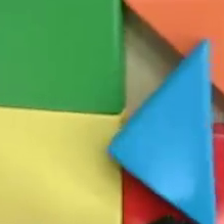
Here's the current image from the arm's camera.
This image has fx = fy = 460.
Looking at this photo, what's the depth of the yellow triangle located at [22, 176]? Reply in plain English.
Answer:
12.7 centimetres.
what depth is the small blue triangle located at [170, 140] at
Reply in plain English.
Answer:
Estimated at 10.9 centimetres.
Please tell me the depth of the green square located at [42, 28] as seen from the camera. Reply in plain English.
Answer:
Estimated at 11.3 centimetres.
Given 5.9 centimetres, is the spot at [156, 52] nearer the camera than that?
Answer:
no
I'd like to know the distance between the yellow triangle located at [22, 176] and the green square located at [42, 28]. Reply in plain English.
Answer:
Best guess: 3.9 centimetres.
